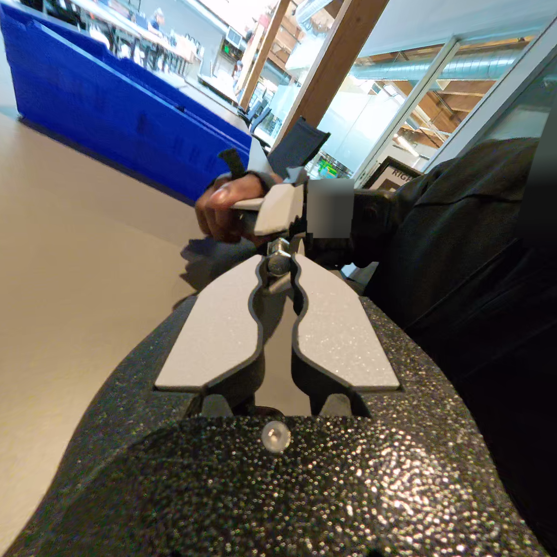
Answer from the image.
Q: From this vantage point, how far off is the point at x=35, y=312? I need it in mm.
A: Approximately 144 millimeters.
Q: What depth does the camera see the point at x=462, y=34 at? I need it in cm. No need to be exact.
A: Approximately 222 centimeters.
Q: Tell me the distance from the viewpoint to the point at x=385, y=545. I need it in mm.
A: Approximately 37 millimeters.
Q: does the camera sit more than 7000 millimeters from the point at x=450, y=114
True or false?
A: False.
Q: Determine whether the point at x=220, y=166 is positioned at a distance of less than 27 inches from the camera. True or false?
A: True.
